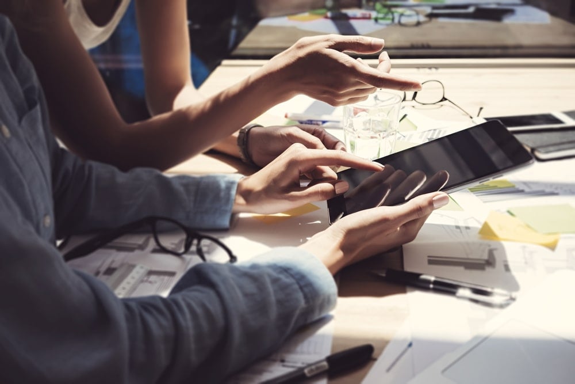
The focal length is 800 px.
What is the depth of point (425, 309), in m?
0.71
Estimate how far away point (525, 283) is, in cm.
72.5
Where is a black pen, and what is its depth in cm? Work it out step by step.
Position in the image: (450, 287)
Edge pixels: (374, 272), (513, 300)
Apparent span = √((513 − 374)² + (300 − 272)²) = 142 px
Real span ≈ 12.9 cm
Distance = focal length × real span ÷ apparent span = 800 × 12.9 ÷ 142 = 72.7 cm
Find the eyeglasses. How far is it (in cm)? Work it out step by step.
Position in the image: (162, 236)
Edge pixels: (69, 250), (231, 250)
Apparent span = 231 − 69 = 162 px
Real span ≈ 16.8 cm
Distance = focal length × real span ÷ apparent span = 800 × 16.8 ÷ 162 = 83.0 cm
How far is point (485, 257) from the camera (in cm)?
76.6
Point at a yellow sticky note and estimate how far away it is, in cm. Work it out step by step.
Position in the image: (514, 231)
Edge pixels: (483, 223), (557, 242)
Apparent span = √((557 − 483)² + (242 − 223)²) = 76 px
Real span ≈ 7.7 cm
Distance = focal length × real span ÷ apparent span = 800 × 7.7 ÷ 76 = 81.1 cm
